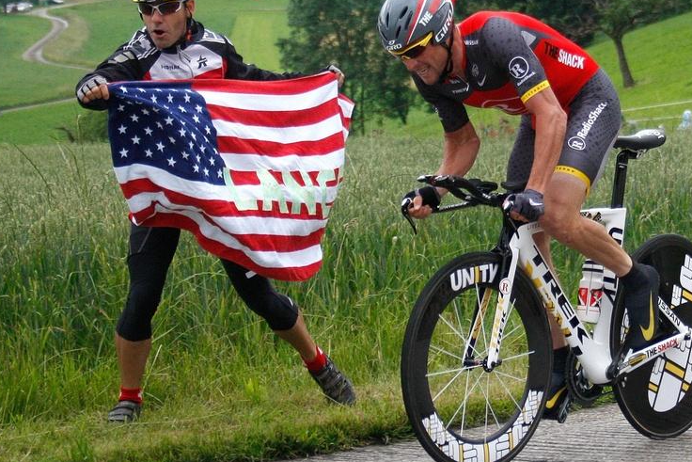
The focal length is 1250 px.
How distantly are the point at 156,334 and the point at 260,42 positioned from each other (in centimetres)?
6948

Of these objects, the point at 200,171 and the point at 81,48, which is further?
the point at 81,48

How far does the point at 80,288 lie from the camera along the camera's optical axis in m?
7.24

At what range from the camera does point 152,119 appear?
5725 mm

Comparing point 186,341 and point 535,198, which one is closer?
point 535,198

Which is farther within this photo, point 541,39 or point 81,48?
point 81,48

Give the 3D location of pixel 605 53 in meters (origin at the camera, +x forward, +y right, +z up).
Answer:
(79.15, 16.51, 11.28)

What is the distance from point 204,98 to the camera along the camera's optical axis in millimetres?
5941

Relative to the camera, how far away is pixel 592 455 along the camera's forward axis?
17.7 ft

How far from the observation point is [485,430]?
5213mm

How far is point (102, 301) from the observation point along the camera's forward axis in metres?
7.25

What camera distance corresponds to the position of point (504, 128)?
3232 cm

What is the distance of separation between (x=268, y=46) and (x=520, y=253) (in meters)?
70.7

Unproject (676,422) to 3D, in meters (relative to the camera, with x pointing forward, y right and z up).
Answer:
(5.79, 1.53, -0.88)

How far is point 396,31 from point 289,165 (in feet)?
4.64

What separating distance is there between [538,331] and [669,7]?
7799cm

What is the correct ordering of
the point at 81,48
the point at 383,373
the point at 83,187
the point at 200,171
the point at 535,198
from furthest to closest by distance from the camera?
1. the point at 81,48
2. the point at 83,187
3. the point at 383,373
4. the point at 200,171
5. the point at 535,198

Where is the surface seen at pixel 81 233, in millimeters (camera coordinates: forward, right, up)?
(7669, -1623, -17)

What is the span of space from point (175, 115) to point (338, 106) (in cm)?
113

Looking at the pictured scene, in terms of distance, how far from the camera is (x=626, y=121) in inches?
1429

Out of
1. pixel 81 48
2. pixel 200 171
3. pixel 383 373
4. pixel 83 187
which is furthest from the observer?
pixel 81 48

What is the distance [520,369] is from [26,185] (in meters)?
8.18

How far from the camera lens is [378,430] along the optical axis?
575cm
